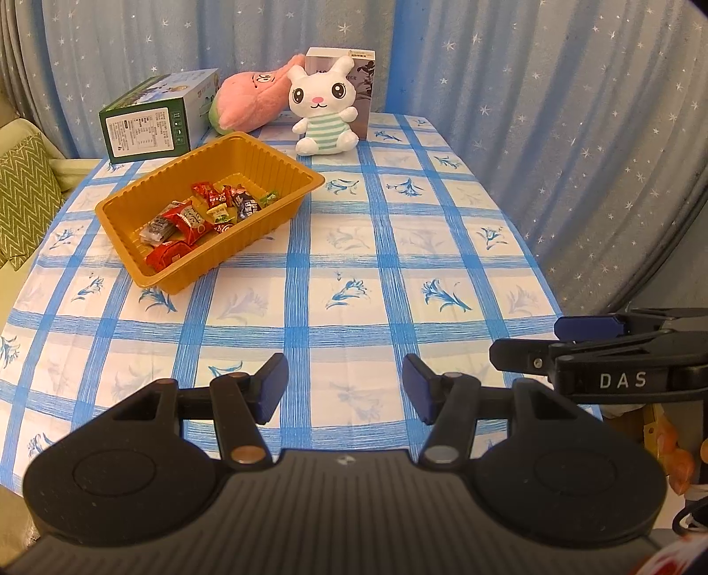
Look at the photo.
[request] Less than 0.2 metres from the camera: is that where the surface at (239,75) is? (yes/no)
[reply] no
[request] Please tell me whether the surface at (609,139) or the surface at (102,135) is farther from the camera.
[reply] the surface at (102,135)
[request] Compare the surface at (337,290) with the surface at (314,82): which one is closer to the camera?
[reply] the surface at (337,290)
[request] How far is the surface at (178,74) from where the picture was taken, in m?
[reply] 0.638 metres
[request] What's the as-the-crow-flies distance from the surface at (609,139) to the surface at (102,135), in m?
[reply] 1.773 metres
